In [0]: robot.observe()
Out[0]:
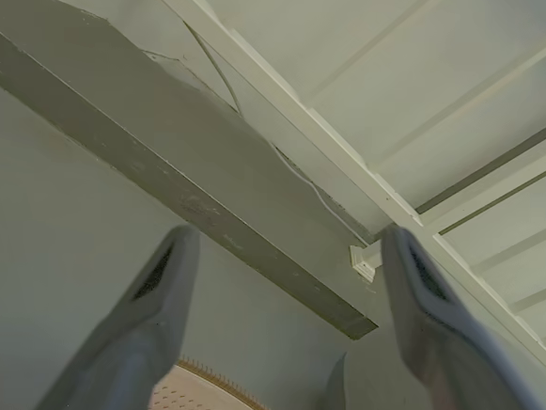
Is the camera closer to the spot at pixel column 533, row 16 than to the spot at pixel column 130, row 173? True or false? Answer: False.
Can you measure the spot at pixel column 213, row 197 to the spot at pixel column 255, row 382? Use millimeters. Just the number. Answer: 307
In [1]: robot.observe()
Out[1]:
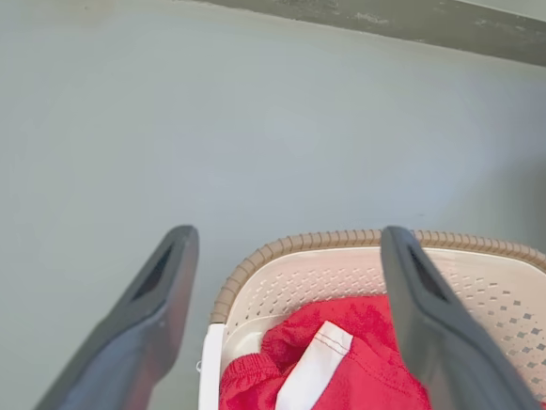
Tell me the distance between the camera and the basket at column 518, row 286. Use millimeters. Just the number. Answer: 347
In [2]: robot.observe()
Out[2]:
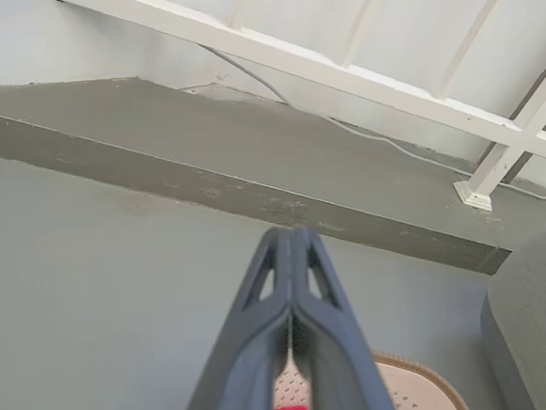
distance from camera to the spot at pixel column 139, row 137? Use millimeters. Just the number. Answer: 739
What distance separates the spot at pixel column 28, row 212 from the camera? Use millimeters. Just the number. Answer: 644
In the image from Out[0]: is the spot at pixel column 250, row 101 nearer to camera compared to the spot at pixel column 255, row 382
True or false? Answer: False.
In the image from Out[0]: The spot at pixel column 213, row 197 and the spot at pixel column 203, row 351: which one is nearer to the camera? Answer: spot at pixel column 203, row 351
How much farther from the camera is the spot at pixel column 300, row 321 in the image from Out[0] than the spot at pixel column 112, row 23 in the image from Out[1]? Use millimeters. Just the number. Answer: 409
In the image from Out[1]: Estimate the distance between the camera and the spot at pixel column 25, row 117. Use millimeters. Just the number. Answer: 413
